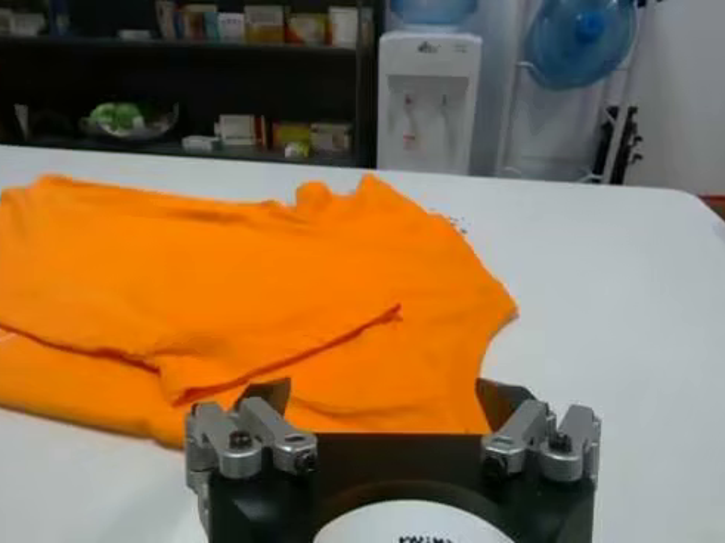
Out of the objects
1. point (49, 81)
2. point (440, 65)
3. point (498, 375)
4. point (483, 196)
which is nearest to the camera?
point (498, 375)

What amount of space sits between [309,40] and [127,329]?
1602 millimetres

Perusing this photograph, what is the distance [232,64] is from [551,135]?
123.0 cm

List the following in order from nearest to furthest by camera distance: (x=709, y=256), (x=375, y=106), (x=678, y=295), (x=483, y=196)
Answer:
1. (x=678, y=295)
2. (x=709, y=256)
3. (x=483, y=196)
4. (x=375, y=106)

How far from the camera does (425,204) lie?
0.547 metres

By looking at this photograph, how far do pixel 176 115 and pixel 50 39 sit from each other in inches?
18.68

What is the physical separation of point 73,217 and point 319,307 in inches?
12.29

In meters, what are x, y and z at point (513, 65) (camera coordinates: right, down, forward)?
(0.439, -0.600, 1.426)

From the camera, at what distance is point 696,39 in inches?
61.25

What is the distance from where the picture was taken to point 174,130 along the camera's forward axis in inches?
78.70

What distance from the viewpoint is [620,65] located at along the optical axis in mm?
1302

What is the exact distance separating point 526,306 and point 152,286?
0.296 meters

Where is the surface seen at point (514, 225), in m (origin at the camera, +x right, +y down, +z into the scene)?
(0.156, -0.048, 0.503)

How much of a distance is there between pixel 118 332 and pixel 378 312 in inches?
7.19

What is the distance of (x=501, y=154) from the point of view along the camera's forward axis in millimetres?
1645

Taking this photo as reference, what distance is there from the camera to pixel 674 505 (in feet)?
0.757

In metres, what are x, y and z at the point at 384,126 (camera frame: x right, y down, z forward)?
(0.069, -0.454, 1.532)

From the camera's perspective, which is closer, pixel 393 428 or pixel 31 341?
pixel 393 428

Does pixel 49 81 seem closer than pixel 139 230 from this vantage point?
No

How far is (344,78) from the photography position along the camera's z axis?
1.816 meters

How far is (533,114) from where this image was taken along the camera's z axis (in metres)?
1.765

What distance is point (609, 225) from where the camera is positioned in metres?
0.502

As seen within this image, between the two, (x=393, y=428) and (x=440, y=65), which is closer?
(x=393, y=428)
